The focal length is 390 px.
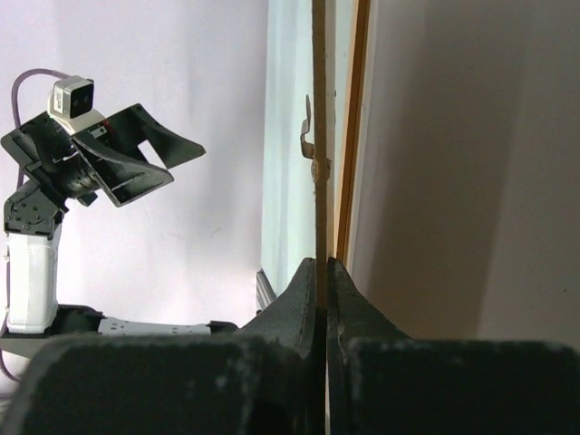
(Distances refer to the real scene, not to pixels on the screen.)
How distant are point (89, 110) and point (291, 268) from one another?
40.9 cm

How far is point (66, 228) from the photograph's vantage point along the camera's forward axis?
978 millimetres

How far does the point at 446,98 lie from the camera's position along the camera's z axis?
264 millimetres

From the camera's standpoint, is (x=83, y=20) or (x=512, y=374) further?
(x=83, y=20)

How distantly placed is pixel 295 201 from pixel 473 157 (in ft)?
1.513

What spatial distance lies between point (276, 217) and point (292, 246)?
145mm

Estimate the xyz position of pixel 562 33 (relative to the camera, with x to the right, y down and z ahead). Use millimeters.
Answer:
(132, -89, 176)

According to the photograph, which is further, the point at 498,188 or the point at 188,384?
the point at 498,188

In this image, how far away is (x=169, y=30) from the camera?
0.919m

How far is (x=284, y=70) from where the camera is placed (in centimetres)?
76.7

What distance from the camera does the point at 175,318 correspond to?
1.090 m

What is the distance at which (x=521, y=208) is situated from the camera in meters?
0.201

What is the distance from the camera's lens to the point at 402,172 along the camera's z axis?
1.053 feet

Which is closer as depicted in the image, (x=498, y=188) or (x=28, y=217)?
(x=498, y=188)

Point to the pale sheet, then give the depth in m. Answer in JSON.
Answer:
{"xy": [481, 181], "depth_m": 0.231}

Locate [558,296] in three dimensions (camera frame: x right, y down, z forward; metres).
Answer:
(0.132, 0.039, 0.179)

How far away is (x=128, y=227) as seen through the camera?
3.298 ft

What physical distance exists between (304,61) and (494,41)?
0.441 m
